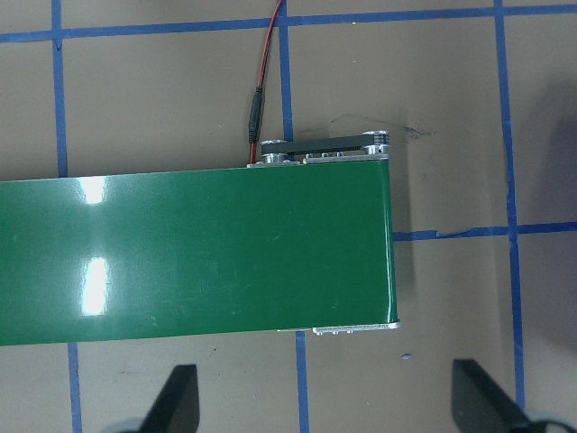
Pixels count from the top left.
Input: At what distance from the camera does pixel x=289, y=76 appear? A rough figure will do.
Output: 45cm
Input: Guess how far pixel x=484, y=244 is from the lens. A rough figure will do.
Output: 45cm
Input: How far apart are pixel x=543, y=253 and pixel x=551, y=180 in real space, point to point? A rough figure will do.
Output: 8cm
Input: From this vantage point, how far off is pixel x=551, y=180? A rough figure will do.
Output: 46cm
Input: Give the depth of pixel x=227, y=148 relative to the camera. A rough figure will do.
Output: 45cm
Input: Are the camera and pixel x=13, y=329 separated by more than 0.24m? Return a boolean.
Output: true
